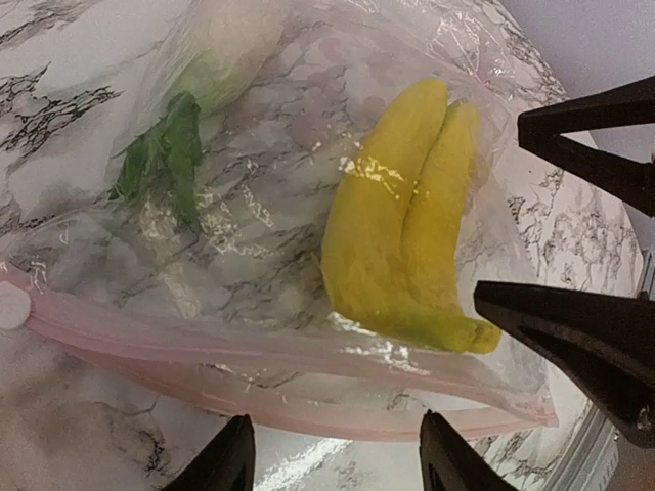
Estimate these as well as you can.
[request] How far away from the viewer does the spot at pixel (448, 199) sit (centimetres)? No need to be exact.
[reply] 16 cm
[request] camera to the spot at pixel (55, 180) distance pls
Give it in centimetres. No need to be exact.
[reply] 13 cm
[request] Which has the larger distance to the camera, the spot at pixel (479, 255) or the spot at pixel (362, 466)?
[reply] the spot at pixel (479, 255)
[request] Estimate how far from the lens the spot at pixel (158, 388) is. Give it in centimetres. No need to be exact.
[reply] 13 cm
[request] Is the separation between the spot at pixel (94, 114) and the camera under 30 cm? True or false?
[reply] true
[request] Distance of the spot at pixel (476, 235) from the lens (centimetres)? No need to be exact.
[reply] 23 cm
